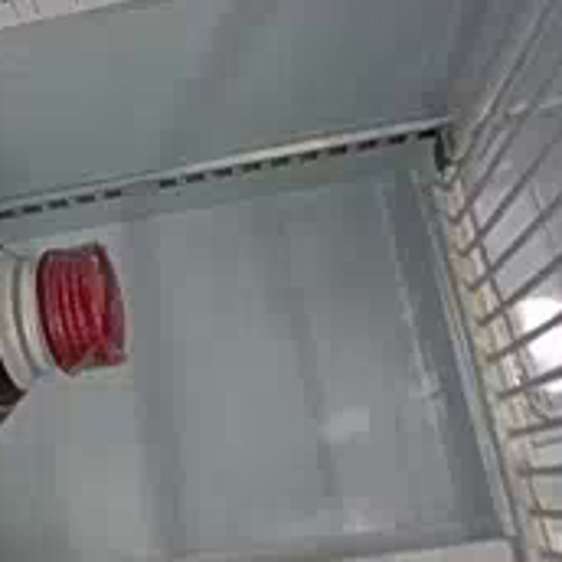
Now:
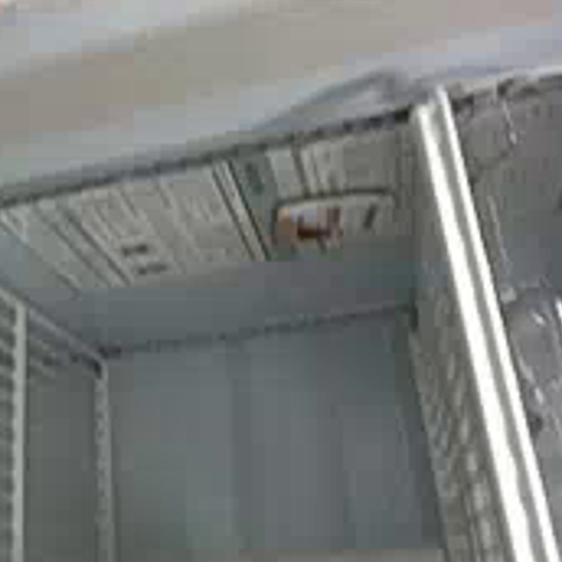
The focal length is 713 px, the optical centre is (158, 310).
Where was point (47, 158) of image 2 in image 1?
out of view
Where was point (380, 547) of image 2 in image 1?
[391, 545]
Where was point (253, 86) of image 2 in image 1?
out of view
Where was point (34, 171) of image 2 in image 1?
out of view
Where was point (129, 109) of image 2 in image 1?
out of view
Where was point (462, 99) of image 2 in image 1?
out of view
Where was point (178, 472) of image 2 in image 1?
[40, 434]
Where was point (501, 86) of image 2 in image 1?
out of view
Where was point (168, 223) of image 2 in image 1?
out of view
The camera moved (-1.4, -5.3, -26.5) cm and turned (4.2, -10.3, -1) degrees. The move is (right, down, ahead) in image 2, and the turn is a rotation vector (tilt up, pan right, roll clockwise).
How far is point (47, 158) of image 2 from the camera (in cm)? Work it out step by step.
Match in image 1: out of view, so can't triangulate
Depth by eye ≈ 36.4 cm
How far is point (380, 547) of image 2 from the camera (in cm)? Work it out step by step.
Match in image 1: (391, 545)
Lens distortion: small
With the camera's turn undone = (391, 545) rotated by (-4.2, 10.3, 1) degrees = (548, 632)
Shift in x = 548 − 380 = 168 px
Pixels from centre = 548 − 158 = 390 px
Depth = (focal length × move right − pixels from centre × move ahead) / shift = (713 × (-1.4) − 390 × (-26.5)) / 168 = (-998.2 − (-10335)) / 168 = 9336.8 / 168 = 55.6 cm
